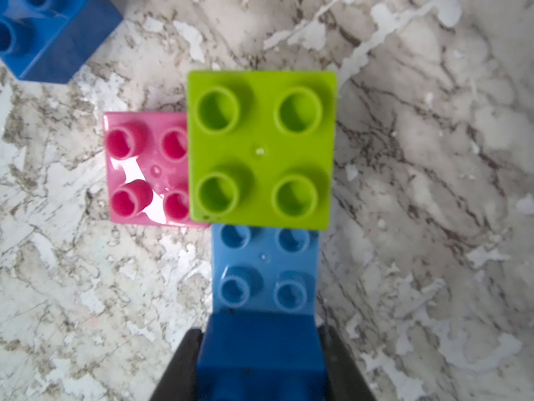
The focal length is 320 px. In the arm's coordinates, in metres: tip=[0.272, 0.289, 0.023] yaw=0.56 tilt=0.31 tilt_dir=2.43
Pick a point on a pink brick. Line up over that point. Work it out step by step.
Pink brick: pixel (144, 136)
Going straight down, the gripper lands at: (254, 349)
Error right in the picture ≈ -0.032 m
Error up in the picture ≈ 0.059 m
Picture right, in the arm's axes = (cos(yaw), sin(yaw)) = (cos(0.56), sin(0.56)) = (0.847, 0.531)
Picture up, in the arm's axes = (-sin(yaw), cos(yaw)) = (-0.531, 0.847)
Move = error right · picture right + error up · picture up = -0.032 · (0.847, 0.531) + 0.059 · (-0.531, 0.847) = (-0.058, 0.033) m
Goal = tip + move = (0.272, 0.289) + (-0.058, 0.033) = (0.214, 0.322) m
Distance to move = √((-0.058)² + 0.033²) = 0.067 m
Already lined up (within 0.02 m)? 0.067 ≥ 0.02, so no
